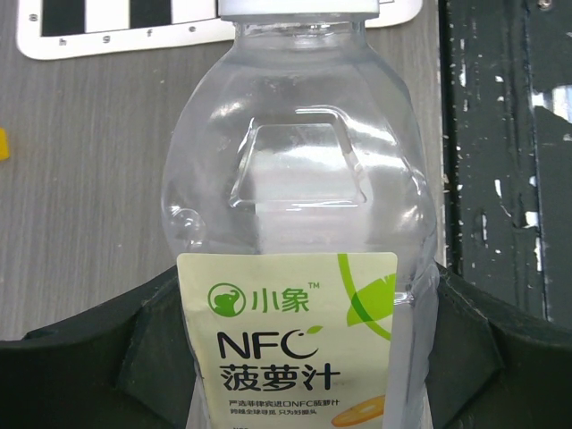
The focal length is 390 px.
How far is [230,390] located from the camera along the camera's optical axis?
0.10 metres

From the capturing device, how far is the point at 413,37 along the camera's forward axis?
1.013ft

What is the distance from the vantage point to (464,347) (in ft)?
0.29

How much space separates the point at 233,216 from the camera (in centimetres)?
8.6

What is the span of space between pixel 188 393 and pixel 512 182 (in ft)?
0.90

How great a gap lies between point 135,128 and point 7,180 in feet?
0.36

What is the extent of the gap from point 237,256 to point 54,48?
1.130 feet

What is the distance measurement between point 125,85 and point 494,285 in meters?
0.33

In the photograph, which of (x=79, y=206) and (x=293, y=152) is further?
(x=79, y=206)

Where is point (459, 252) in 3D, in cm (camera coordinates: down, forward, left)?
(2.9, 28.3, -13.2)

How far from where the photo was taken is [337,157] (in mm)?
82

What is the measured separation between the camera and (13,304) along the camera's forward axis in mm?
313

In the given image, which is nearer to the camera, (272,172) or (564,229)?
(272,172)

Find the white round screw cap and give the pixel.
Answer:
[299, 7]

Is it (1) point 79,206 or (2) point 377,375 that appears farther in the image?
(1) point 79,206

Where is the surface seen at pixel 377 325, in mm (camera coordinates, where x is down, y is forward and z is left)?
(27, 91, -22)

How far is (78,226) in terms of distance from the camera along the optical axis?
1.037 feet

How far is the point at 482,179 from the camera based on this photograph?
0.941 ft
